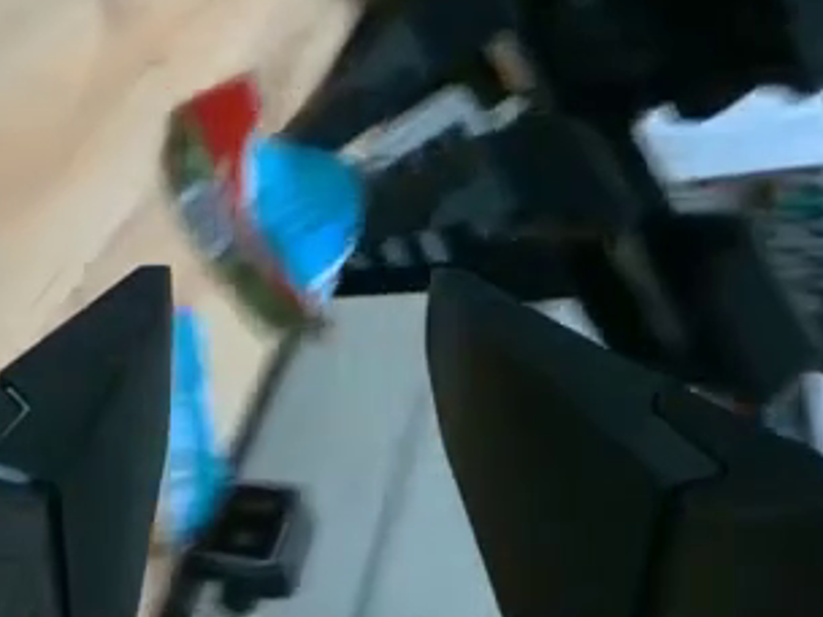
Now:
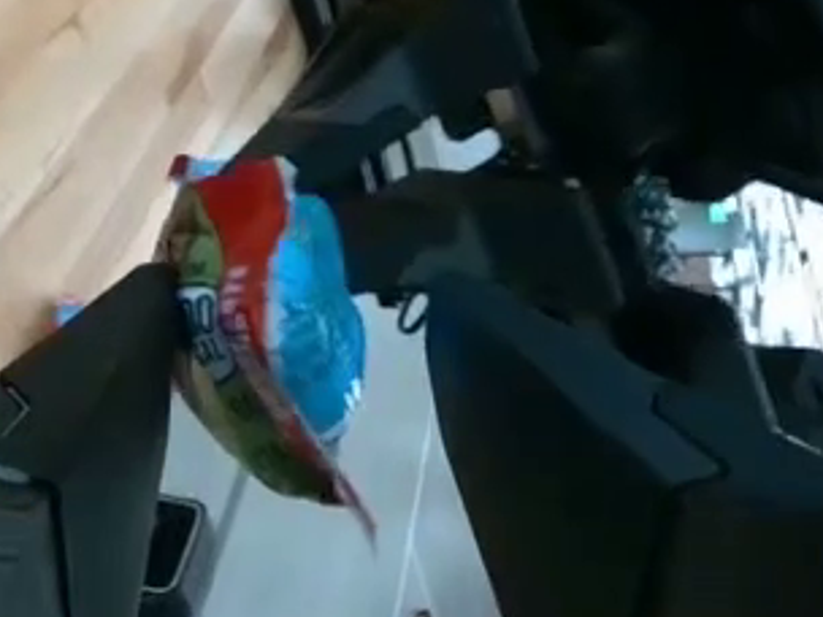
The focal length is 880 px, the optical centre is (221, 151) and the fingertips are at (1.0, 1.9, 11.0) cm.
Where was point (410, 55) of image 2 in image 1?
[409, 23]
